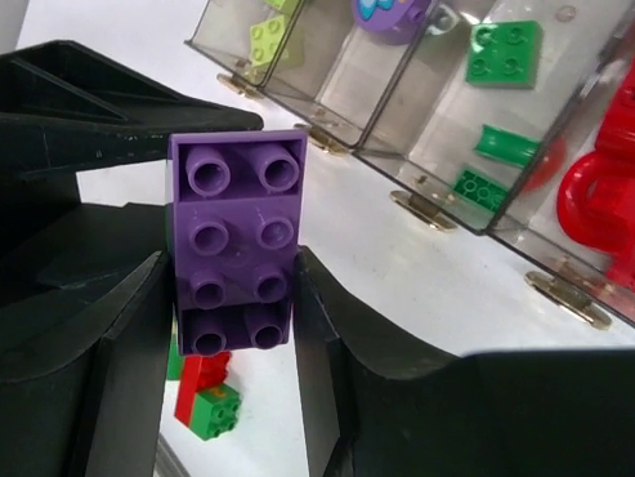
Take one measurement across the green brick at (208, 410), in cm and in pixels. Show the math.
Real span ≈ 3.5 cm
Endpoints: (194, 407), (236, 417)
Span in pixels = sqrt((236 - 194)^2 + (417 - 407)^2) = 43 px
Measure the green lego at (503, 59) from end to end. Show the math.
Real span ≈ 3.4 cm
Endpoints: (502, 86), (505, 22)
Span in pixels = sqrt((505 - 502)^2 + (86 - 22)^2) = 64 px
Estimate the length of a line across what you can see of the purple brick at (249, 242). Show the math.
Real span ≈ 3.2 cm
Endpoints: (170, 242), (296, 242)
Span in pixels = 296 - 170 = 126 px
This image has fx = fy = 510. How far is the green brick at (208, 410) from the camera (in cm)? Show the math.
Distance = focal length * real span / span in pixels = 510 * 3.5 / 43 = 41.5 cm
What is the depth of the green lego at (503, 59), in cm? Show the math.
Distance = focal length * real span / span in pixels = 510 * 3.4 / 64 = 27.1 cm
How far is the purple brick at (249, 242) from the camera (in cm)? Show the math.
Distance = focal length * real span / span in pixels = 510 * 3.2 / 126 = 13.0 cm
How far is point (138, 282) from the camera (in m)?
0.11
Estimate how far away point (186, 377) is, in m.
0.40
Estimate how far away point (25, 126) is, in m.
0.12
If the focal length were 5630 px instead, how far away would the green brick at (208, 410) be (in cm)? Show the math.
Distance = focal length * real span / span in pixels = 5630 * 3.5 / 43 = 458.3 cm
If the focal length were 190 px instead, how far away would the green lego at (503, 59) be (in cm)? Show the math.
Distance = focal length * real span / span in pixels = 190 * 3.4 / 64 = 10.1 cm
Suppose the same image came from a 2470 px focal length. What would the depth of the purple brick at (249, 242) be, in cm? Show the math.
Distance = focal length * real span / span in pixels = 2470 * 3.2 / 126 = 62.7 cm
